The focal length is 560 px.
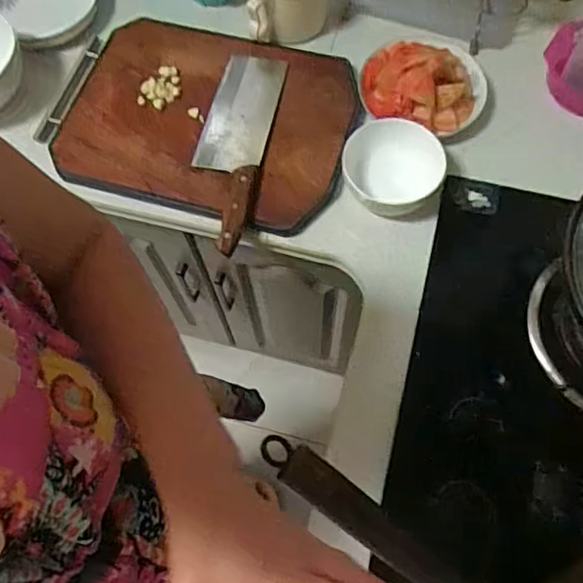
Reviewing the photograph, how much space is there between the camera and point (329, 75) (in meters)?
0.82

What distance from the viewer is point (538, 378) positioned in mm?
652

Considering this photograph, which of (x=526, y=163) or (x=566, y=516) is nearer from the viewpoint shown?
(x=566, y=516)

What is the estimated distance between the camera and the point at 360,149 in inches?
28.13

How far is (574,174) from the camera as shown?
0.73 metres

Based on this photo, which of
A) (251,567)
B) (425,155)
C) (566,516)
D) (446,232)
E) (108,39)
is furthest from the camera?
(108,39)

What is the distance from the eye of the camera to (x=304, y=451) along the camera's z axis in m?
0.44

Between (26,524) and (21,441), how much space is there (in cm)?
4.3

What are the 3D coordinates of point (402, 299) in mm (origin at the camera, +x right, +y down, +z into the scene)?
(136, 10, 691)

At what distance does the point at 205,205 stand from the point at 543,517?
539mm

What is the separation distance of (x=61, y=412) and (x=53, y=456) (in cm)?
2.1

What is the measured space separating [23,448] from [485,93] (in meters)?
0.77

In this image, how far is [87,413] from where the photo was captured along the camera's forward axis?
302 mm

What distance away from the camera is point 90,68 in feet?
2.83

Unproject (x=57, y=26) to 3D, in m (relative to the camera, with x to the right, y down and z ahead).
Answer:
(-0.370, -0.419, 0.891)

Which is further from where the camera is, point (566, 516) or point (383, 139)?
point (383, 139)

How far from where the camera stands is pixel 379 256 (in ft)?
2.36

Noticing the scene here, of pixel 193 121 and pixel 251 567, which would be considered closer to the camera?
pixel 251 567

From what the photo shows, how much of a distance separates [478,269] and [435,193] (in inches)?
4.96

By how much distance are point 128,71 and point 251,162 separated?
0.25 metres

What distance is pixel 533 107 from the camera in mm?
818

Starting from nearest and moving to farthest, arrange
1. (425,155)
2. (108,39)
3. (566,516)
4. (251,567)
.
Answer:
1. (251,567)
2. (566,516)
3. (425,155)
4. (108,39)

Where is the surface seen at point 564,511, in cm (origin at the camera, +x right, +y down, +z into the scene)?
(28.5, 23.0, 59.0)
